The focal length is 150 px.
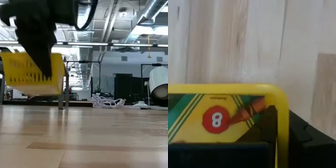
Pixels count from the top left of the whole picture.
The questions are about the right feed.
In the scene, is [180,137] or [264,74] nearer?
[180,137]

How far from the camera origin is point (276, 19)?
0.587ft

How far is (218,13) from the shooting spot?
194 millimetres

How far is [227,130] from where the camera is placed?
0.443 ft

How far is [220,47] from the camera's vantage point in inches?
7.69

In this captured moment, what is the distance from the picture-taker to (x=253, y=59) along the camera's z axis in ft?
0.613

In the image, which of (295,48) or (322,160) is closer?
(322,160)

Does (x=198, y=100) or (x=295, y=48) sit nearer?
(x=198, y=100)

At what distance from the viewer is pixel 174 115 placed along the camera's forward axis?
0.144 metres

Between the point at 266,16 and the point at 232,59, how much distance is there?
67 mm

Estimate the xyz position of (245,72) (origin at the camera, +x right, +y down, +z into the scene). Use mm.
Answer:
(-8, -14, 190)

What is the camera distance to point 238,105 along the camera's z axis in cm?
13.5

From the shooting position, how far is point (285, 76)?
17.9cm

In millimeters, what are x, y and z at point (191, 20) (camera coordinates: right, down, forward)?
(-78, -83, 202)

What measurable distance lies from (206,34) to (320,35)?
0.140 meters

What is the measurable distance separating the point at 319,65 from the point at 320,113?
0.182 ft

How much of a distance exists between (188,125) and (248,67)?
0.093 meters
